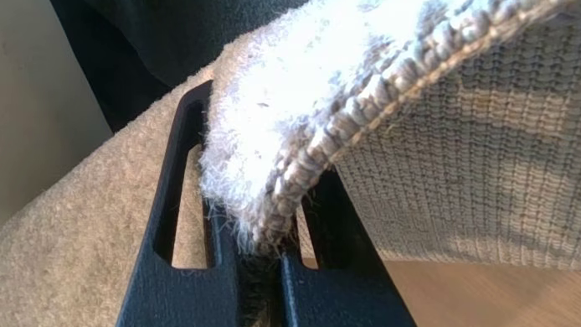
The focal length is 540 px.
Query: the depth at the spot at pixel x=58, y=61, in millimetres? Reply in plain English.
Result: The camera is separated from the spot at pixel x=58, y=61 by 235 mm.
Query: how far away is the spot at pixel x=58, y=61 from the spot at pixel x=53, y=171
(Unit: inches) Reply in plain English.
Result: The straight-line distance between the spot at pixel x=53, y=171 and the spot at pixel x=58, y=61 is 2.4 in.
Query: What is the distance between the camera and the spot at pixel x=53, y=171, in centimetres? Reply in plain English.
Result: The spot at pixel x=53, y=171 appears at a camera distance of 26.5 cm.
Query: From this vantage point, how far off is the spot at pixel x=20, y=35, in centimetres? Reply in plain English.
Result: The distance from the camera to the spot at pixel x=20, y=35 is 20.7 cm.
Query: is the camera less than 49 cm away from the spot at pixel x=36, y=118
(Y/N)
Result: Y
